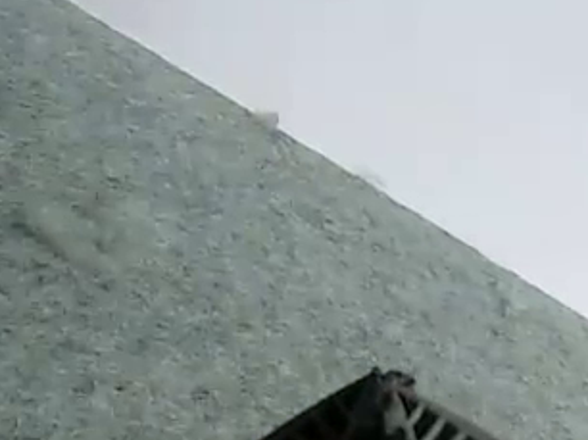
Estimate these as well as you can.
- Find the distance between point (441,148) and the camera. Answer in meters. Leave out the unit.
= 0.461
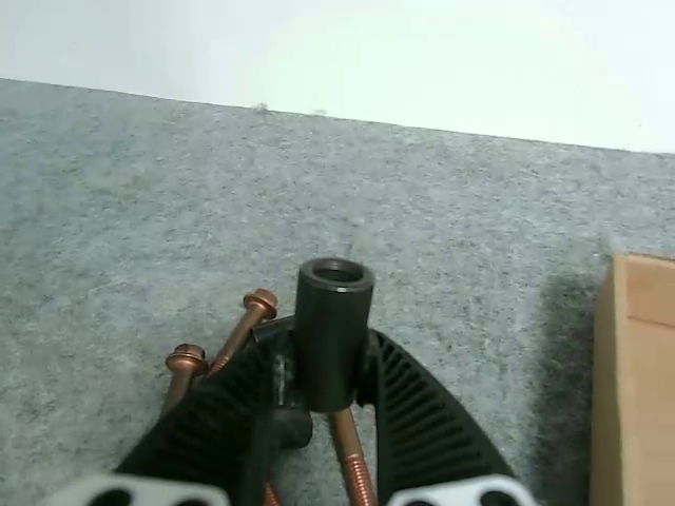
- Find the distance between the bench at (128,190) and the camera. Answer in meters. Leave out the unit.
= 0.374
